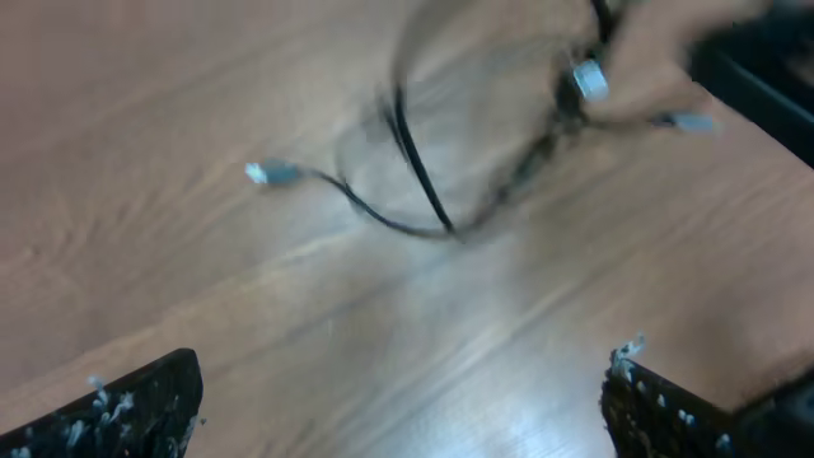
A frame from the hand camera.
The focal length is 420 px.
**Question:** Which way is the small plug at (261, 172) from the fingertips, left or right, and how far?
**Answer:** 6.0 in to the left

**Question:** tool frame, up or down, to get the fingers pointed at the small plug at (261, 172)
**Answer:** down

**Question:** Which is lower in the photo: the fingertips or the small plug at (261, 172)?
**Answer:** the fingertips

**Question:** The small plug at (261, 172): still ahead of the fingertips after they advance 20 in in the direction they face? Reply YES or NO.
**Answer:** NO

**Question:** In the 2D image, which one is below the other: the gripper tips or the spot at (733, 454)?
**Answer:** the spot at (733, 454)

